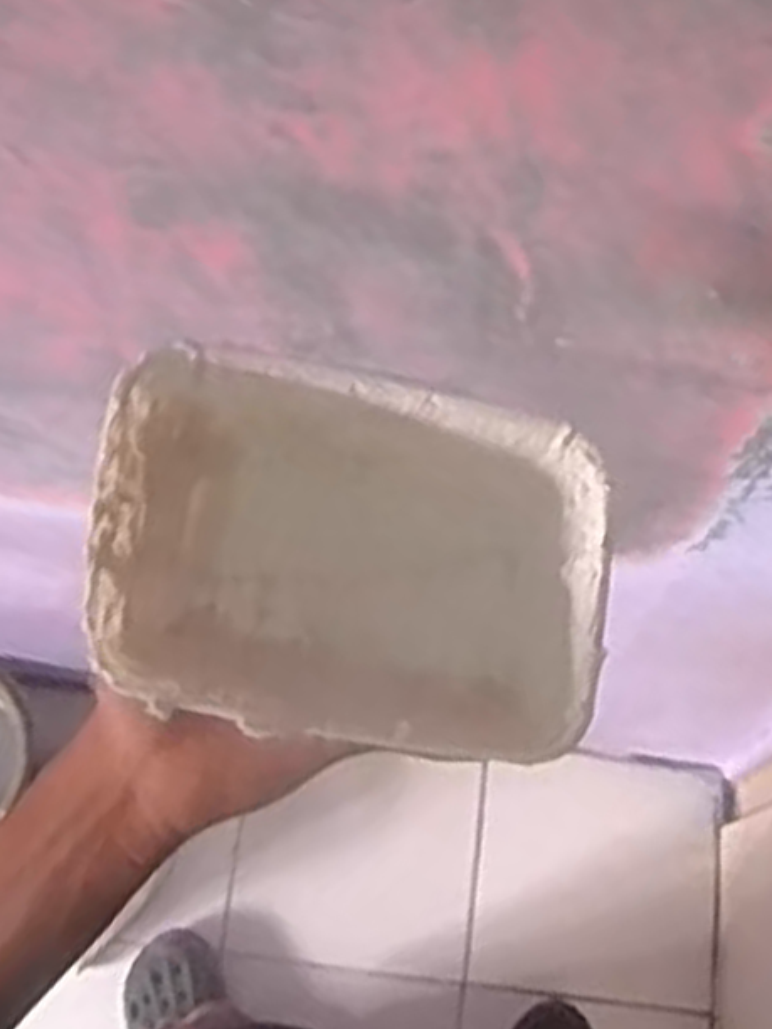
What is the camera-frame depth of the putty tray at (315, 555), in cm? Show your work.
Edge pixels: (85, 555), (609, 555)
Real size across the line of sight ≈ 18.6 cm
Apparent size = 609 - 85 = 524 px
Focal length ≈ 1300 px
Depth = focal length * real size / apparent size = 1300 * 18.6 / 524 = 46.1 cm
